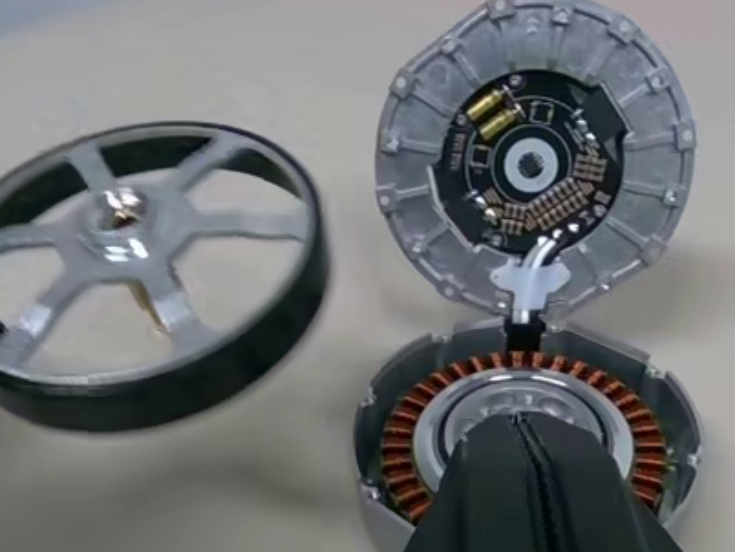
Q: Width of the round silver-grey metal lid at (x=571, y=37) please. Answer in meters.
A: approximately 0.090 m
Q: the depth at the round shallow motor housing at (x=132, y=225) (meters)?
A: approximately 0.152 m
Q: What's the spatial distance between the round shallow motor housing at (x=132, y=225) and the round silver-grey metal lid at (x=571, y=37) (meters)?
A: approximately 0.125 m
